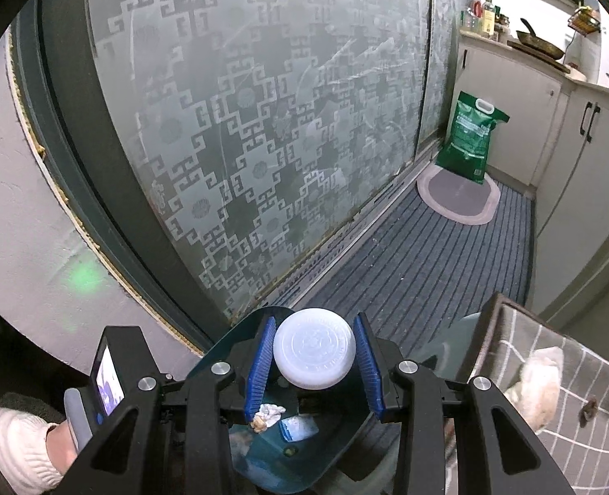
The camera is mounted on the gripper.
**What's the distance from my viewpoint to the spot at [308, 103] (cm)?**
~37 centimeters

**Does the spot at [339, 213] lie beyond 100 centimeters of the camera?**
nope

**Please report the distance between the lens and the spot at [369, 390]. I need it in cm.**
~7 centimeters

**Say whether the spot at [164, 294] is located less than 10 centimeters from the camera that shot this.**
nope

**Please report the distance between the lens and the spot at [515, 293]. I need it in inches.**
~24 inches

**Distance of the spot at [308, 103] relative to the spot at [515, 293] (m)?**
~0.83 meters

